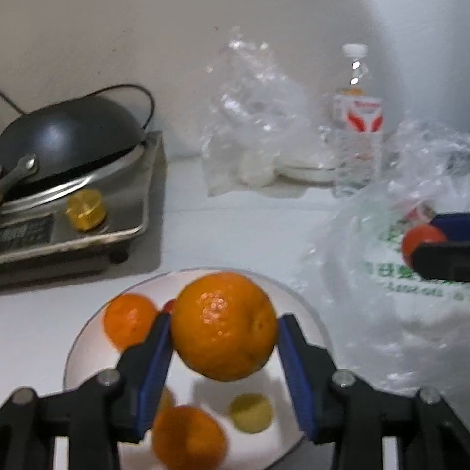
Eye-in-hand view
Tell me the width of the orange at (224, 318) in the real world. The orange at (224, 318): about 40mm.
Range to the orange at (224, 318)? Depth: 101mm.
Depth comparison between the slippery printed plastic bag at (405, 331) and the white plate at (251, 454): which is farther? I'd go with the slippery printed plastic bag.
